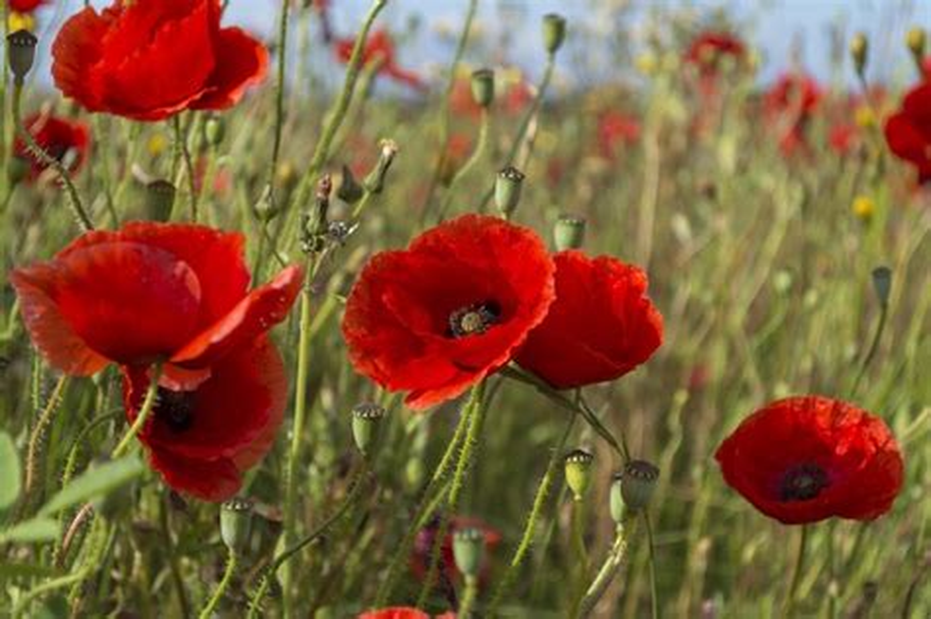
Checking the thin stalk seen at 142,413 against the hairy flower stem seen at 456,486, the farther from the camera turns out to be the hairy flower stem.
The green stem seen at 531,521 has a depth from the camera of 78.1cm.
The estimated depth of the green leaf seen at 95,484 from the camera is 58.5cm.
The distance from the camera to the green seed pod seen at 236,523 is 74.5cm.
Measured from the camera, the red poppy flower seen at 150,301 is 69.8cm away.
